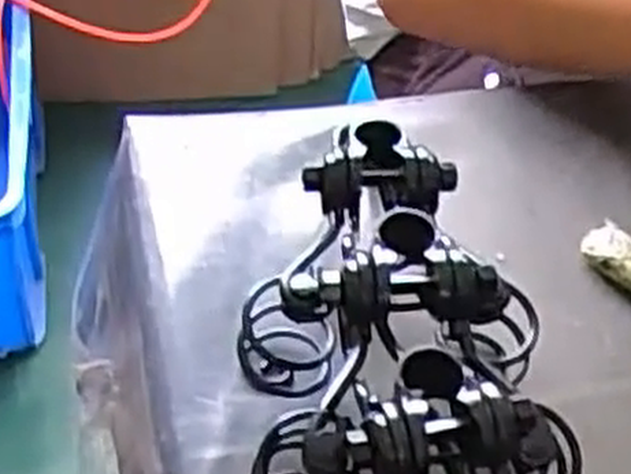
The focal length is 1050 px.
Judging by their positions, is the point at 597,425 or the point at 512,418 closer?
the point at 512,418

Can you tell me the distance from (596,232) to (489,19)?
5.92 inches

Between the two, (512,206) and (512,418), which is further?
(512,206)

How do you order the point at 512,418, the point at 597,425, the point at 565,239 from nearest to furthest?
1. the point at 512,418
2. the point at 597,425
3. the point at 565,239

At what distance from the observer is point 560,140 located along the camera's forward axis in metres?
0.601

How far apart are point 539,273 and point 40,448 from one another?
3.048ft

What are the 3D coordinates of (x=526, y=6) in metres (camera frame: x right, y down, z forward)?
(0.119, -0.132, 0.600)

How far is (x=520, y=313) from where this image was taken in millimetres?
487

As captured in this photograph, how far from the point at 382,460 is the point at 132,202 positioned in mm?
232

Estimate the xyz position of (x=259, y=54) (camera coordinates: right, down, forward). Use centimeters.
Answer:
(-8.4, -27.3, 154.6)

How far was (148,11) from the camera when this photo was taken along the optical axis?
1511 millimetres

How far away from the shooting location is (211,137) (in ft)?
3.358

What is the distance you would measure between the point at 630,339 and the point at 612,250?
0.046m

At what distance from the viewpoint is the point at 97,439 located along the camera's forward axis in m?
0.533

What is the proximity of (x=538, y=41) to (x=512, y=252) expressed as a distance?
14.2 cm

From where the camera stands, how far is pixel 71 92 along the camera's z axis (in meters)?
1.608

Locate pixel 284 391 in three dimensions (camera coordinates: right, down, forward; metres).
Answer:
(-0.015, 0.070, 0.487)

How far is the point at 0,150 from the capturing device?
1.564m

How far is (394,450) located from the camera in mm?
398

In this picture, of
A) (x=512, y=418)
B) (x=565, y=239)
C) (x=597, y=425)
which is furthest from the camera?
(x=565, y=239)

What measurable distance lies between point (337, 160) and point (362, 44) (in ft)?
1.669

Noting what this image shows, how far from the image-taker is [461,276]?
1.454 ft
